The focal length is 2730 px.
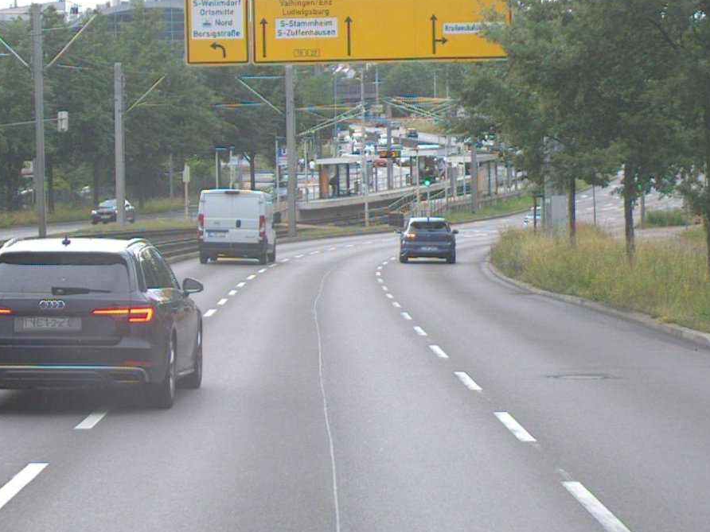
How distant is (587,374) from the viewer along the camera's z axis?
2736cm

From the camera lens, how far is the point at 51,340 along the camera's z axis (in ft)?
68.9

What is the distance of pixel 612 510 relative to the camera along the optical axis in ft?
47.8

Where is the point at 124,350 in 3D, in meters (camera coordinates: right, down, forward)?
(-1.77, 0.65, 20.99)

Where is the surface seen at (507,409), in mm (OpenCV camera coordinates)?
(1256, 1171, 22504)

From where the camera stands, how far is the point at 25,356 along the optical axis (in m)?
21.0

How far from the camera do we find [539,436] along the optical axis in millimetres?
19477

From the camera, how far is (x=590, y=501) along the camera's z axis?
594 inches

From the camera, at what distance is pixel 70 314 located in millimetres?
20995

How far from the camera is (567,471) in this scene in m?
16.7

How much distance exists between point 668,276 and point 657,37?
4.22 m

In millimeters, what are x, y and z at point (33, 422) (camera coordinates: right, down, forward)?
(-2469, 1195, 20888)

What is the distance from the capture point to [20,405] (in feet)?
74.6
